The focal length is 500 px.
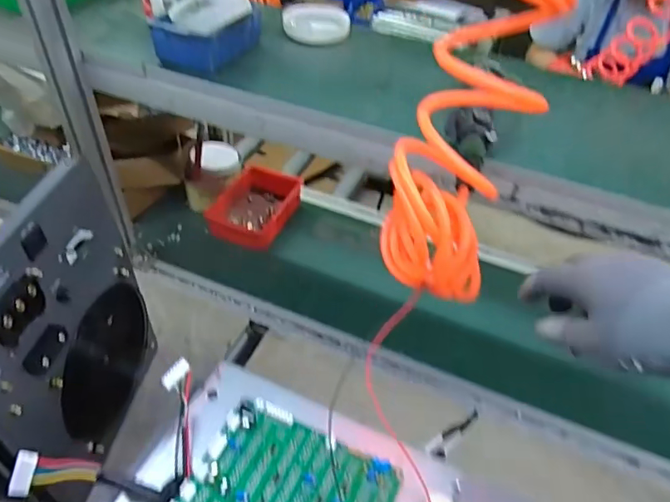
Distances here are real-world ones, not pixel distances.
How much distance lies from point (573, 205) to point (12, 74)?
1125 millimetres

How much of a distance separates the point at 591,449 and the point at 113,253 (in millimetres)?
711

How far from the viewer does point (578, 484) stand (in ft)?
2.24

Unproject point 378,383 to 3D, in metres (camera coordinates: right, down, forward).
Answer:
(0.070, 0.214, 0.801)

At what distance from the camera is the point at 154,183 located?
939 mm

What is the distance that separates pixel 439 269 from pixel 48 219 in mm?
380

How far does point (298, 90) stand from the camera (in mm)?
664

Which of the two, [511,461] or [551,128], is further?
[511,461]

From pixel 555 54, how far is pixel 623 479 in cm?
117.4

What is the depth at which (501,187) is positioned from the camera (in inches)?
21.69

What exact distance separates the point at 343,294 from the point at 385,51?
0.40 m

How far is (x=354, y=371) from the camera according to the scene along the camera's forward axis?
81.2cm

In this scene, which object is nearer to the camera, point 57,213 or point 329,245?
point 57,213

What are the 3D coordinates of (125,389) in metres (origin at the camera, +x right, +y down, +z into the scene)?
(-0.301, 0.199, 0.715)

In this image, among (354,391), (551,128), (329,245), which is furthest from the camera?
(329,245)

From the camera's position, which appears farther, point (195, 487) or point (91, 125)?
point (91, 125)

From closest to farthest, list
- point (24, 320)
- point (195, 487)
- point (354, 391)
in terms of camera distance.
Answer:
1. point (195, 487)
2. point (24, 320)
3. point (354, 391)

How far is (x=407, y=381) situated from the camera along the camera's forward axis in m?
0.81

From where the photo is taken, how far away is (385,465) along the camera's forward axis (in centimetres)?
42.7

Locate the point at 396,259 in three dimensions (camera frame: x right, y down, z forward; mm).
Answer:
(58, 8, 466)

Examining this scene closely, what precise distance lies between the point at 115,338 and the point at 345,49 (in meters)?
0.52

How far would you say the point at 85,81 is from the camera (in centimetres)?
70.3

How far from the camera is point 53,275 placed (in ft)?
1.67
